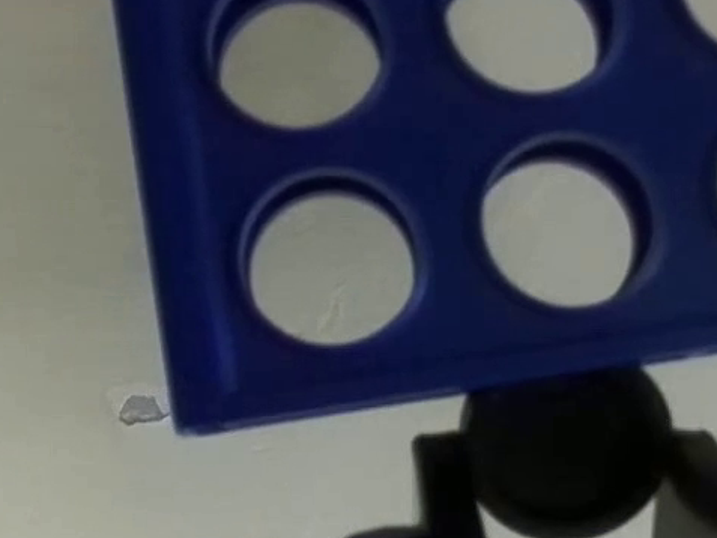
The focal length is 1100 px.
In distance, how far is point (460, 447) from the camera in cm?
15.5

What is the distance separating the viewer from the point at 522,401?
6.24 inches

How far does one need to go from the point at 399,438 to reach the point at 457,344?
191 millimetres

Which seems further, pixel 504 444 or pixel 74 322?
pixel 74 322

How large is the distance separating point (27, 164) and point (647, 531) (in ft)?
0.733

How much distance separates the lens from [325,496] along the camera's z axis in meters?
0.333

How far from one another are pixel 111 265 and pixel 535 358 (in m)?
0.212

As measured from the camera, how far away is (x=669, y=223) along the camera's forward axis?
0.519 ft

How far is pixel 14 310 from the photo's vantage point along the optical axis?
1.096 ft

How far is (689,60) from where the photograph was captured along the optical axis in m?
0.163

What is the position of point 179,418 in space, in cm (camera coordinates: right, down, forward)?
(-2.4, 2.0, 14.8)

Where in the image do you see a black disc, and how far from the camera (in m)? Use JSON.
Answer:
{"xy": [565, 462], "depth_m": 0.157}

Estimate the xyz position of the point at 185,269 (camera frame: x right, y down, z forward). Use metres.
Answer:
(-0.024, 0.000, 0.152)

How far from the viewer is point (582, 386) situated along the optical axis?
159mm

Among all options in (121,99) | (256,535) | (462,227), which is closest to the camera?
(462,227)

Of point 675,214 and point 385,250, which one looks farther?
point 385,250

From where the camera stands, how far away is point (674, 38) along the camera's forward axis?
0.537ft
